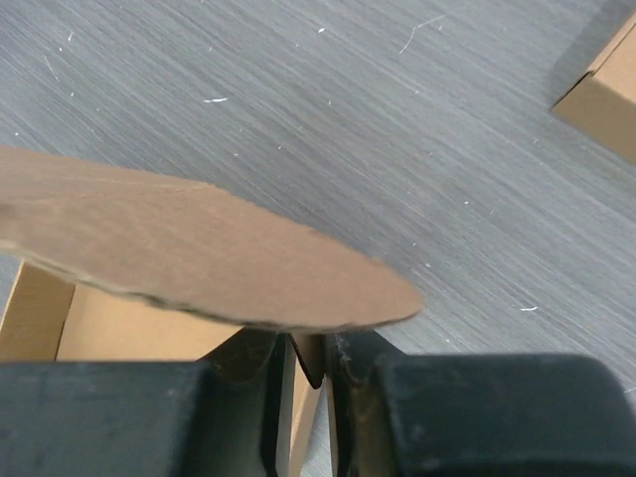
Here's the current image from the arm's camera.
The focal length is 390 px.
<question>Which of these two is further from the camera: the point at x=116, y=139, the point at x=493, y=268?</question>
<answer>The more distant is the point at x=116, y=139.</answer>
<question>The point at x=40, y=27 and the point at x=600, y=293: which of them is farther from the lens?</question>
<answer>The point at x=40, y=27 lies farther out.</answer>
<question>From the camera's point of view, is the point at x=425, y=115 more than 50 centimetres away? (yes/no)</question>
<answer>No.</answer>
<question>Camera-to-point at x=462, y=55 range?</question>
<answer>Estimated at 35.4 centimetres.</answer>
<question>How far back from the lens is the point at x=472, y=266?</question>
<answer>I'd say 33.1 centimetres.</answer>
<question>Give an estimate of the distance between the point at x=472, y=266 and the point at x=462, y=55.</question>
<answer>It's about 19.3 centimetres.</answer>
